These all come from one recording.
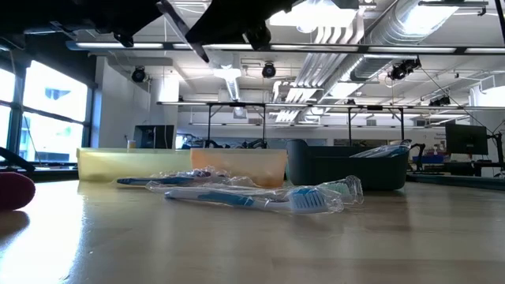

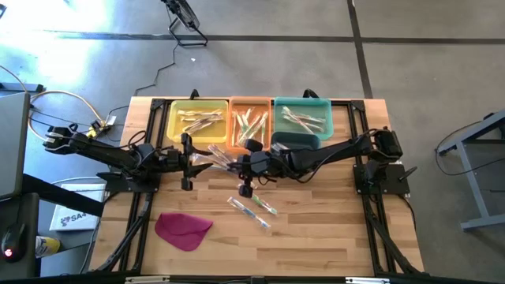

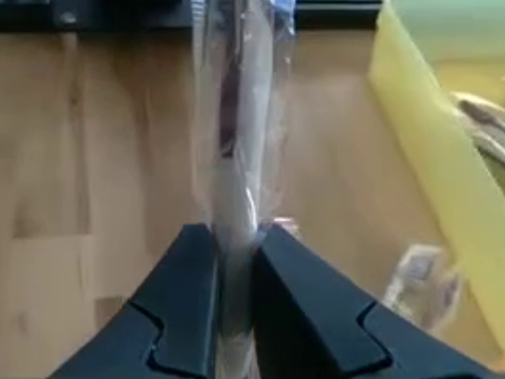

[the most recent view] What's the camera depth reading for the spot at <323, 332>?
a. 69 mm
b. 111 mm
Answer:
a
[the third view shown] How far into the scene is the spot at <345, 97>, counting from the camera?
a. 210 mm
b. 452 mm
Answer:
b
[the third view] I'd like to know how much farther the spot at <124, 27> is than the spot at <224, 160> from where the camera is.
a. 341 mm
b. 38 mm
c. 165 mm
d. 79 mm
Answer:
a
